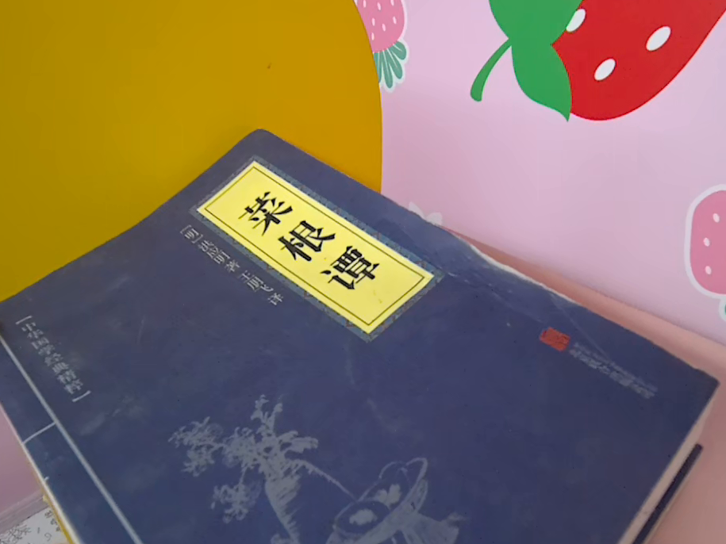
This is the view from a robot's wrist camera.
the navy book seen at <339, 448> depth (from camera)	122 mm
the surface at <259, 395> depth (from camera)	136 mm
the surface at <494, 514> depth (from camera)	108 mm
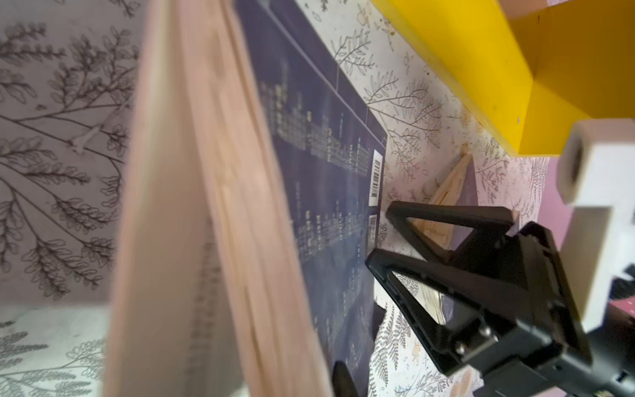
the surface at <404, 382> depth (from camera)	287 mm
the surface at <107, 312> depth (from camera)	115 mm
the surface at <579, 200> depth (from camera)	129 mm
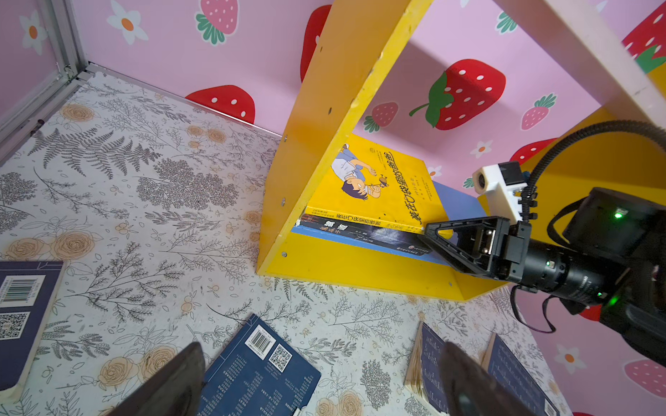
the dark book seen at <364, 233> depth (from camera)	316 mm
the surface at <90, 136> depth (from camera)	378 mm
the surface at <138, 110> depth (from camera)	451 mm
